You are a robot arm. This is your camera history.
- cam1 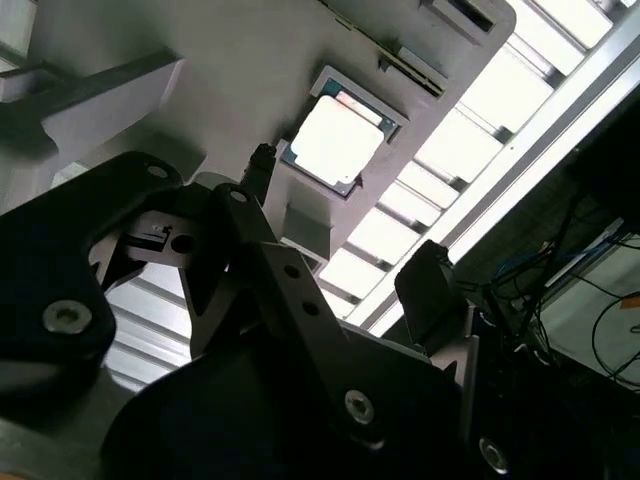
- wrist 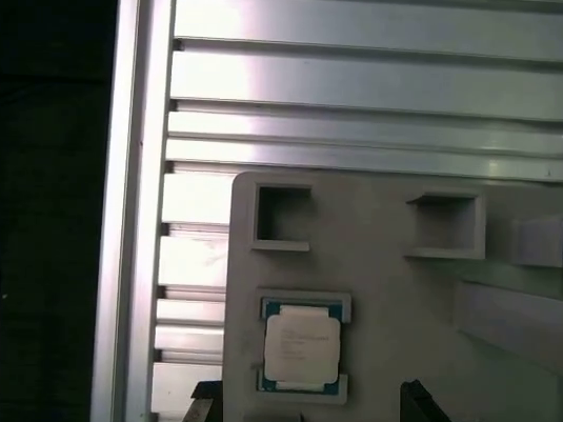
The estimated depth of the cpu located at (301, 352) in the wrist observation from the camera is 238 millimetres.
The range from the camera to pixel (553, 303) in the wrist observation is 167 millimetres.
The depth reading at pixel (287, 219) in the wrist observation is 260 millimetres.
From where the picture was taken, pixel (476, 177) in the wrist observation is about 268 millimetres away.
